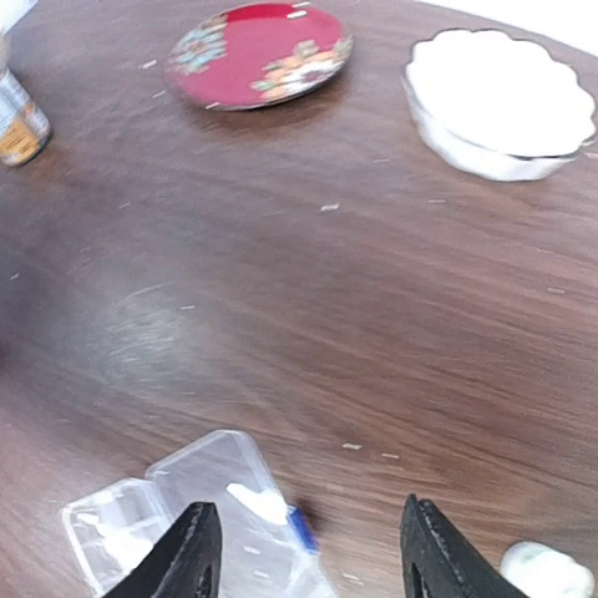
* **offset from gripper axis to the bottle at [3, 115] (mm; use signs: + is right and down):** [-259, -118]
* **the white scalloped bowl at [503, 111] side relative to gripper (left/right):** right
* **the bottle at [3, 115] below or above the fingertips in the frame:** above
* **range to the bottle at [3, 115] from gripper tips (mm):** 378
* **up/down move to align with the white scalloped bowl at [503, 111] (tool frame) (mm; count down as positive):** -104
